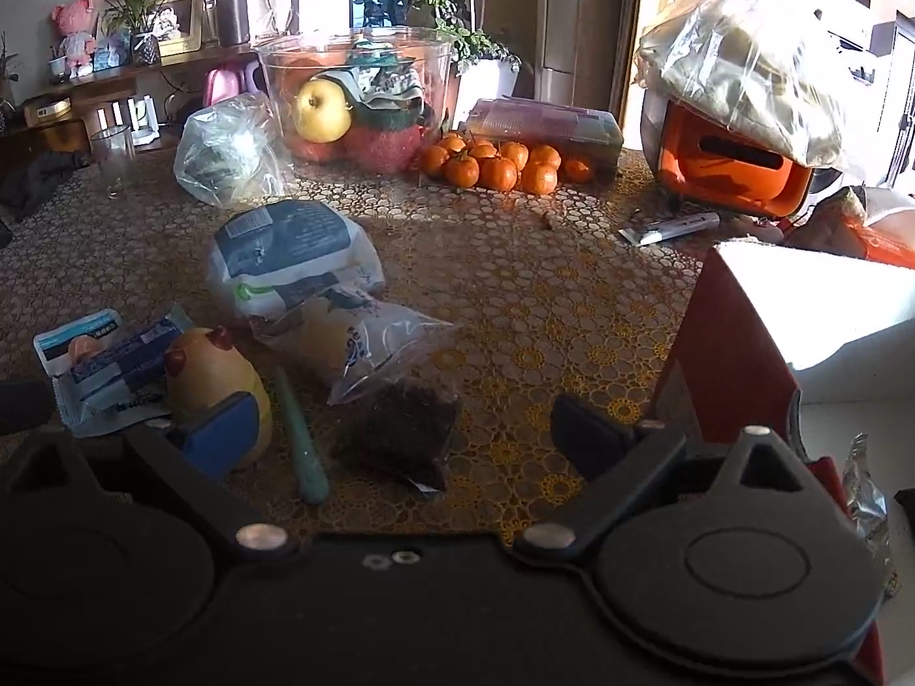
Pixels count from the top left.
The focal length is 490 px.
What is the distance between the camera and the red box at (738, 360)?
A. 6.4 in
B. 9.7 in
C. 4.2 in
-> A.
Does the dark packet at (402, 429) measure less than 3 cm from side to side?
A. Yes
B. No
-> B.
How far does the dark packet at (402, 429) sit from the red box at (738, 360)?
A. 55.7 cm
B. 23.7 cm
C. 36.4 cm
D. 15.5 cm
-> D.
